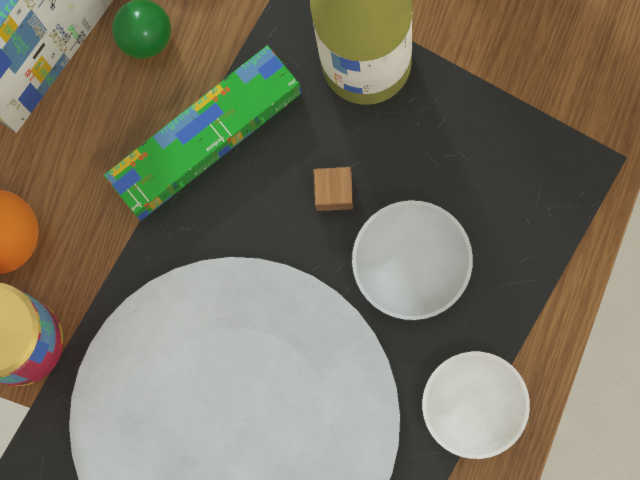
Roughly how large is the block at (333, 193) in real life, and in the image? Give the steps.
Real size ~ 3.4 cm
Opposite edges: (332, 168), (334, 209)
Size in pixels = sqrt((334 - 332)**2 + (209 - 168)**2) = 41 px
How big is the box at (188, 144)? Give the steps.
Real size ~ 17.0 cm
Opposite edges: (122, 197), (285, 68)
Size in pixels = sqrt((285 - 122)**2 + (197 - 68)**2) = 208 px
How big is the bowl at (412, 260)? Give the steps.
Real size ~ 9.7 cm
Opposite edges: (352, 260), (472, 260)
Size in pixels = 472 - 352 = 120 px
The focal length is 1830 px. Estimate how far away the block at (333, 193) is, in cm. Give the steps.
Depth = focal length * real size / size in pixels = 1830 * 3.4 / 41 = 151.8 cm
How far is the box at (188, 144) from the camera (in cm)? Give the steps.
Depth = focal length * real size / size in pixels = 1830 * 17.0 / 208 = 149.6 cm
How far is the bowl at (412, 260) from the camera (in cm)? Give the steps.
Depth = focal length * real size / size in pixels = 1830 * 9.7 / 120 = 147.9 cm
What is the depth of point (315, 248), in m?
1.515
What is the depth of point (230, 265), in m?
1.498
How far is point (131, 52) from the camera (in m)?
1.514
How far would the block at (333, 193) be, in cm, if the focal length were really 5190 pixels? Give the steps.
Depth = focal length * real size / size in pixels = 5190 * 3.4 / 41 = 430.4 cm
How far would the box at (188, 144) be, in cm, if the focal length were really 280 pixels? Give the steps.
Depth = focal length * real size / size in pixels = 280 * 17.0 / 208 = 22.9 cm
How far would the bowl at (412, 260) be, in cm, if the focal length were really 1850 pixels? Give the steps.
Depth = focal length * real size / size in pixels = 1850 * 9.7 / 120 = 149.5 cm
